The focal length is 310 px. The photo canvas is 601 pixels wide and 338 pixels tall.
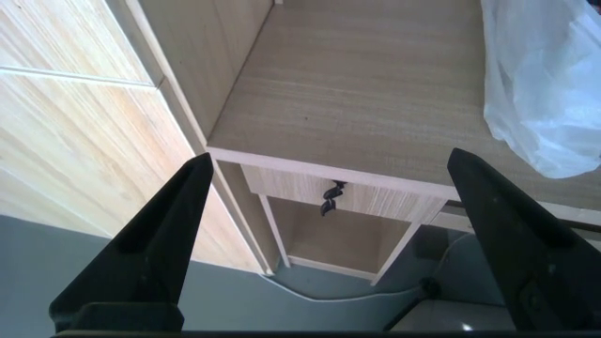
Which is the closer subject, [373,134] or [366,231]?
[373,134]

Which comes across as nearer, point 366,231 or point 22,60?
point 22,60

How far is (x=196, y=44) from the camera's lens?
340 millimetres

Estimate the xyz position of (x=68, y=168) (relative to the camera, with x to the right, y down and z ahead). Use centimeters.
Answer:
(-39.5, -1.2, 51.0)

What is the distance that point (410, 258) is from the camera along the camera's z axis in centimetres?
103.5

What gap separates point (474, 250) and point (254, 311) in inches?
30.35

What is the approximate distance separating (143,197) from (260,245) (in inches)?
12.52

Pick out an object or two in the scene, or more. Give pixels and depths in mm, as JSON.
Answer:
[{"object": "small black handle", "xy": [331, 198], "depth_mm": 424}]

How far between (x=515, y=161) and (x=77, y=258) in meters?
1.37

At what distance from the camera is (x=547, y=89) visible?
299 mm

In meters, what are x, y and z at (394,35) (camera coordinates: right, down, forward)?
(0.157, -0.235, 0.507)

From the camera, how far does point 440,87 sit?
44.1cm

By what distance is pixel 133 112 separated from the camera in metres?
0.34

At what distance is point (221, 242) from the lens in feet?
2.38

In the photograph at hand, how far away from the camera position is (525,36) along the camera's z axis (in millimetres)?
338

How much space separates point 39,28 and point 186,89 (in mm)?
130

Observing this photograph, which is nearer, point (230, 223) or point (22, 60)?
point (22, 60)

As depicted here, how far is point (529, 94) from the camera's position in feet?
1.03
